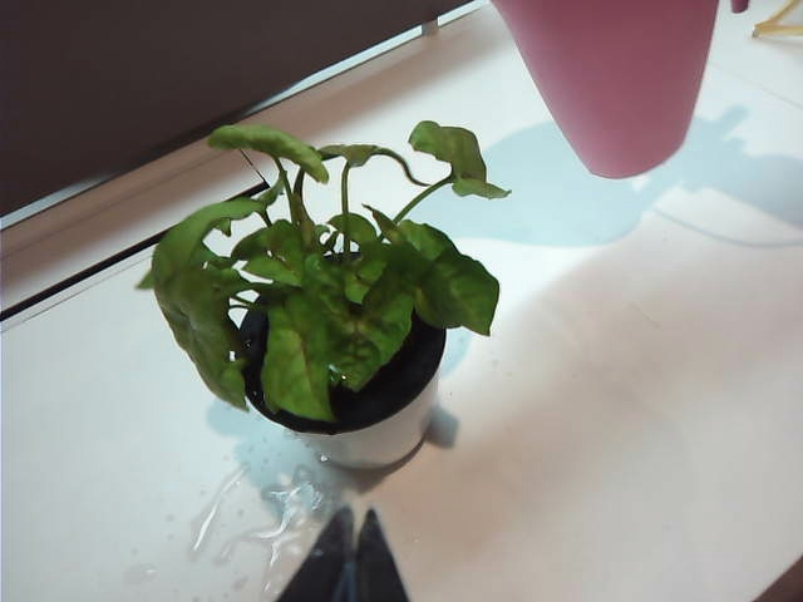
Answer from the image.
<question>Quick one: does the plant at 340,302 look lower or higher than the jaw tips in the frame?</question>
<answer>higher</answer>
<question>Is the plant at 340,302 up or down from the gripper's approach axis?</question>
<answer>down</answer>
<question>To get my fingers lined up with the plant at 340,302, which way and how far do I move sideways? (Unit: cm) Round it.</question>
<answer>3 to the left</answer>
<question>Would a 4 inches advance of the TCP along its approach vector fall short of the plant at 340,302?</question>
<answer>yes</answer>
